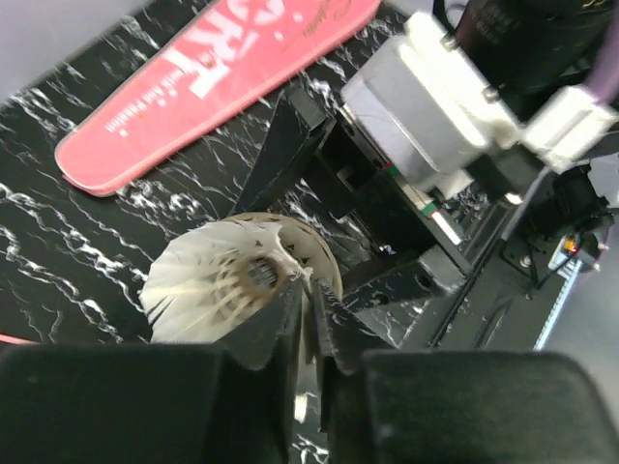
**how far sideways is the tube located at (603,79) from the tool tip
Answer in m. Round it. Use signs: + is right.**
0.08

